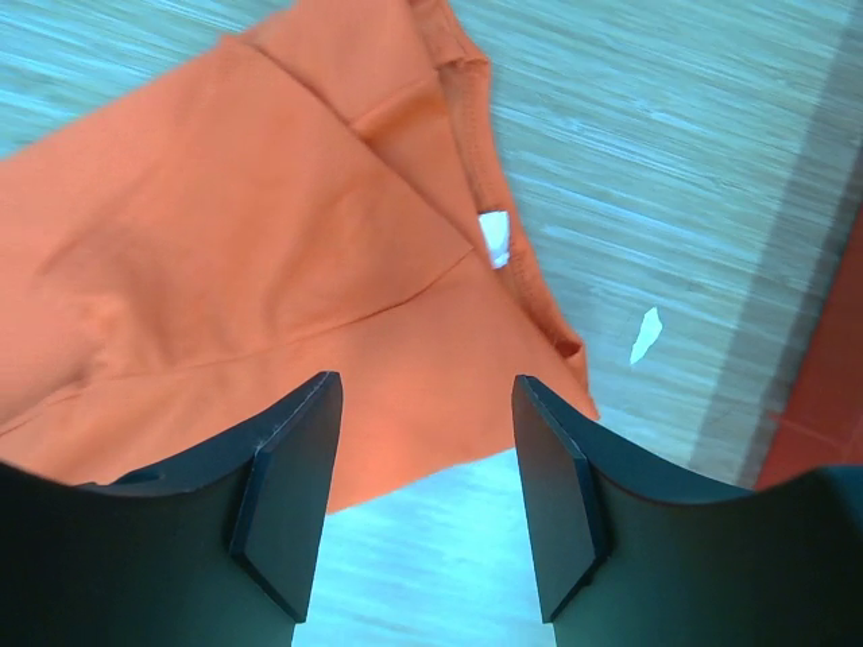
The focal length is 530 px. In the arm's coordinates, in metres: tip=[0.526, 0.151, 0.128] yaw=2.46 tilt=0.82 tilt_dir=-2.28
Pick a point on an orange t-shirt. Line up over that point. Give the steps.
Orange t-shirt: at (256, 223)
Where the gripper would land: (419, 349)
Gap right in the picture ≈ -0.072 m
Gap up in the picture ≈ 0.057 m
Picture right, in the arm's axes = (cos(yaw), sin(yaw)) = (cos(2.46), sin(2.46)) = (-0.777, 0.630)
Picture up, in the arm's axes = (-sin(yaw), cos(yaw)) = (-0.630, -0.777)
Move = gap right × picture right + gap up × picture up = -0.072 × (-0.777, 0.630) + 0.057 × (-0.630, -0.777) = (0.020, -0.090) m
Goal = tip + move = (0.526, 0.151) + (0.020, -0.090) = (0.546, 0.061) m
Length of the move = √(0.020² + (-0.090)²) = 0.092 m
Lined up before the move (within 0.02 m)? 0.092 ≥ 0.02, so no
